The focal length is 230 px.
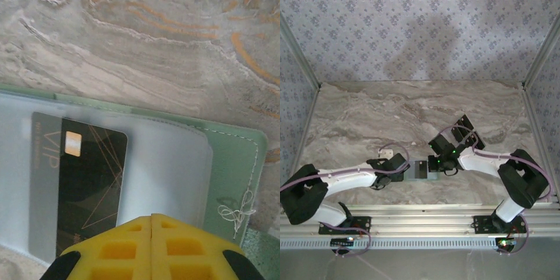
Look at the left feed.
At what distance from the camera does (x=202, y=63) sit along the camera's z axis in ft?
0.307

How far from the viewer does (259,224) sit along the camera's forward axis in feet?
0.308

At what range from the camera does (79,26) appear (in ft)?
0.369

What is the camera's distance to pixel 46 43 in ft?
0.398

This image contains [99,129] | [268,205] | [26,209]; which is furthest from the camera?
[26,209]

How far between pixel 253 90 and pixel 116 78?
2.39 inches

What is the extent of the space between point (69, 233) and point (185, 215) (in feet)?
0.224

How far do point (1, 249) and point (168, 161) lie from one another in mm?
139

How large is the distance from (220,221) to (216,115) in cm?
4.7

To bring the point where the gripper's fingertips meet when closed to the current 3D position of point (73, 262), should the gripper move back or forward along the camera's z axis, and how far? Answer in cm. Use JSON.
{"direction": "back", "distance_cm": 3.3}

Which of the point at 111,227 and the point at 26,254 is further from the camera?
the point at 26,254

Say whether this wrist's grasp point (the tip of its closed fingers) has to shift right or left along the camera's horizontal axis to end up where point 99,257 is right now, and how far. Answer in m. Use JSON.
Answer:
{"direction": "left", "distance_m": 0.016}

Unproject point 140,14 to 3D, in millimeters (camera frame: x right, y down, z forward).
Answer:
(0, -55, 100)

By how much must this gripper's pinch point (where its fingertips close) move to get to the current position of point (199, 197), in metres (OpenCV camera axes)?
(0.022, -0.010, 0.008)

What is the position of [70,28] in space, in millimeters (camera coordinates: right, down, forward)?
(-34, -56, 114)

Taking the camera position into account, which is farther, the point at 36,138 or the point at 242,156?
the point at 36,138

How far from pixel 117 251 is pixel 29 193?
0.088 meters

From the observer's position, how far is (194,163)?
9.8 centimetres

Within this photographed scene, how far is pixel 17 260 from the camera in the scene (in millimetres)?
154

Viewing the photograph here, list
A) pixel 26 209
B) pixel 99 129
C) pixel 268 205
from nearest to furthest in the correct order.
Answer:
pixel 268 205 < pixel 99 129 < pixel 26 209

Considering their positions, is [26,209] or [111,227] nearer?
[111,227]

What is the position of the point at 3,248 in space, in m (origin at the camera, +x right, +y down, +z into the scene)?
(-0.093, 0.074, 0.158)

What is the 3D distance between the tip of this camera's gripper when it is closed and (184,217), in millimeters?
19

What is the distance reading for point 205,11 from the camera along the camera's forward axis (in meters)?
0.090

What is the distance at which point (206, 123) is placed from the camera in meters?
0.096

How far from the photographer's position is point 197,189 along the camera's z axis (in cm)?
10.0

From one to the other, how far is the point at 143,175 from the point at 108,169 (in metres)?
0.018
